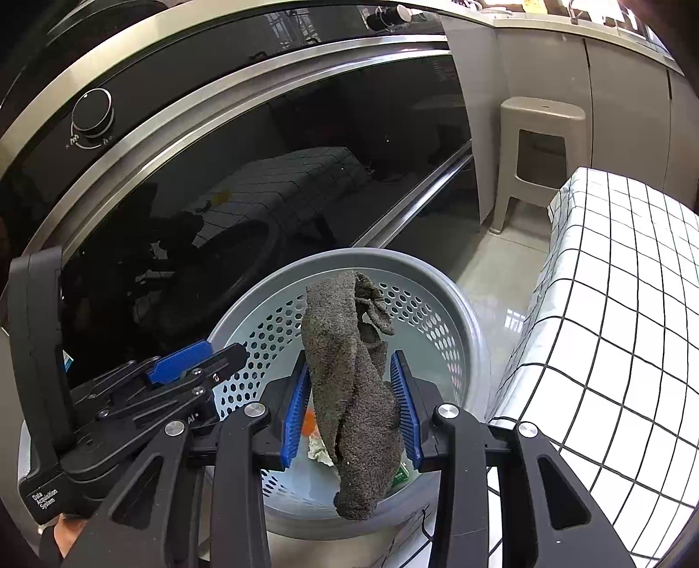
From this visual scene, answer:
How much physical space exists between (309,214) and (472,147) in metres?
0.522

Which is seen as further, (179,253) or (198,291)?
(198,291)

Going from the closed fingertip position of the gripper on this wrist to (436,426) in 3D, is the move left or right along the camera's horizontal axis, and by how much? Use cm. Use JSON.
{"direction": "right", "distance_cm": 2.5}

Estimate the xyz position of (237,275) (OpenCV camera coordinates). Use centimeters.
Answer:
(-13.4, -2.7, 29.4)

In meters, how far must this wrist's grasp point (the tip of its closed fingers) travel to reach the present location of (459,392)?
0.108

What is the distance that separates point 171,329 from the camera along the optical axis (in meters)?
0.257

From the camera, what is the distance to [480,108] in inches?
21.08

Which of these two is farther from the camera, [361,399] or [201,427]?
[361,399]

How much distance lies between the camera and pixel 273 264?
325 millimetres

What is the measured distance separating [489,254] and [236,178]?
0.804 m

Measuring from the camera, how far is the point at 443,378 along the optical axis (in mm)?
259

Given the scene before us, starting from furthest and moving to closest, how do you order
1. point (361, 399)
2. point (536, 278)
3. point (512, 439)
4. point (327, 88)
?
point (536, 278) → point (327, 88) → point (361, 399) → point (512, 439)

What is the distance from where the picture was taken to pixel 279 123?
0.817 ft

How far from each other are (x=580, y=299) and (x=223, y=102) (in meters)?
0.388

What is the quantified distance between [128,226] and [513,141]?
0.896 m

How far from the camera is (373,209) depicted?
0.409m

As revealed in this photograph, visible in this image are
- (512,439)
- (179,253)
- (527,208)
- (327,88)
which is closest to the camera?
(512,439)

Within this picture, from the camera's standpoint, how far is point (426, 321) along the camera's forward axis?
10.25 inches

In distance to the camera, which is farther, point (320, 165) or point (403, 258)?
point (320, 165)

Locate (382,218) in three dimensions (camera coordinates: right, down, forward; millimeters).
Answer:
(50, -132, 430)

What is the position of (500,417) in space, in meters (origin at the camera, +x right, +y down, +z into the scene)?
(0.102, 0.082, 0.151)

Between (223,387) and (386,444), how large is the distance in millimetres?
219

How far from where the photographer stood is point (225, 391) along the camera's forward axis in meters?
0.252

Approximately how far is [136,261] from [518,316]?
0.807 metres

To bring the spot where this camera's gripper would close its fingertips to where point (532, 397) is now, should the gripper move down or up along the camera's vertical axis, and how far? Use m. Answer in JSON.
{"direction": "down", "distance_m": 0.031}

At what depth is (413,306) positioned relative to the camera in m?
0.266

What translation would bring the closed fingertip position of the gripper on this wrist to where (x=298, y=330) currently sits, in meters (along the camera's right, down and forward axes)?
(-0.068, 0.003, 0.204)
